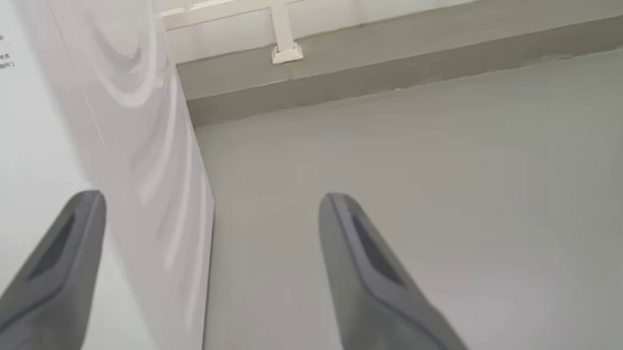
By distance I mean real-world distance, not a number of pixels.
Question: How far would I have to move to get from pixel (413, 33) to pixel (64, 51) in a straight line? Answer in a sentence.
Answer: I'd say 42.0 inches.

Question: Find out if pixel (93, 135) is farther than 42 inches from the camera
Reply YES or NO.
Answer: NO

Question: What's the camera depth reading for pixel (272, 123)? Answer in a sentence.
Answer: I'd say 48.8 inches.

